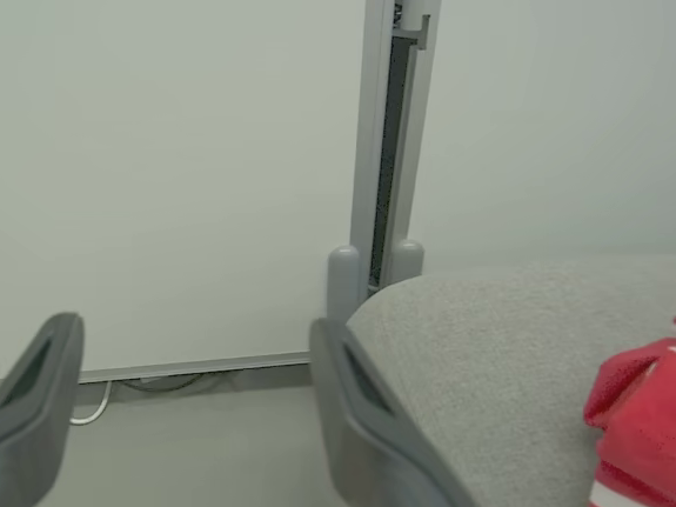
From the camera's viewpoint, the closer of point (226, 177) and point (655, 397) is point (655, 397).
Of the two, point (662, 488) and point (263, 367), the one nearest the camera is point (662, 488).
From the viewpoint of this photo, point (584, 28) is 682 mm away.
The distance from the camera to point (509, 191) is 763 mm.
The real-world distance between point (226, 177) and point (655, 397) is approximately 505 mm.
